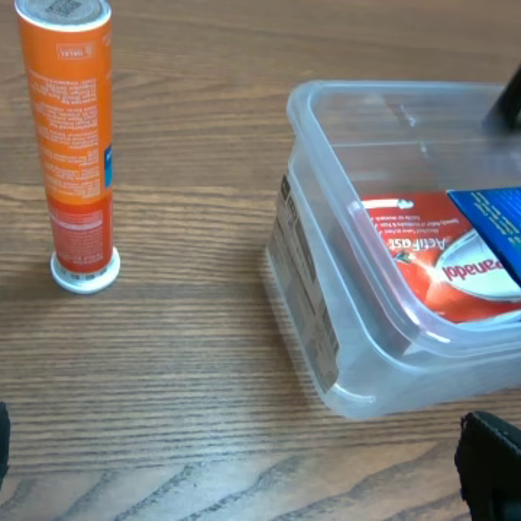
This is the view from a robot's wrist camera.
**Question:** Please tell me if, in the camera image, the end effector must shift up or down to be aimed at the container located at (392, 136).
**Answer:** Up

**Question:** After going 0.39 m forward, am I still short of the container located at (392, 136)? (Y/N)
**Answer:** N

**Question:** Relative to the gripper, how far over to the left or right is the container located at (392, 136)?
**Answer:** Right: 0.087 m

